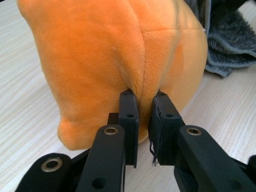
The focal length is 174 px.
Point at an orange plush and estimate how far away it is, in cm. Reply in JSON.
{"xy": [118, 51], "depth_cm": 10.3}
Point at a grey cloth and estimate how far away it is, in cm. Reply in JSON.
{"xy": [232, 44], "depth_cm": 19.4}
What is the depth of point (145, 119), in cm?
10.0
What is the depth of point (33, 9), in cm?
9.0
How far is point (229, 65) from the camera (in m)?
0.194
